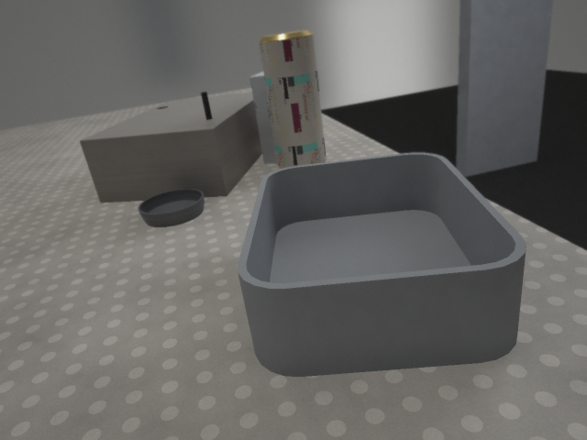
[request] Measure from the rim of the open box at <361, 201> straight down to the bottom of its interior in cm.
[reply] 4.4
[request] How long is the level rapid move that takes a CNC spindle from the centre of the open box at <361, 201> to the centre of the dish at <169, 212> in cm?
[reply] 20.3
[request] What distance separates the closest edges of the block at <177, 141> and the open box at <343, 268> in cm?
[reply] 10.4
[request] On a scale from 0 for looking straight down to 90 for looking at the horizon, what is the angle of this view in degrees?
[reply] 66
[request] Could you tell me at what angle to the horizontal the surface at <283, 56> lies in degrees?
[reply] 90
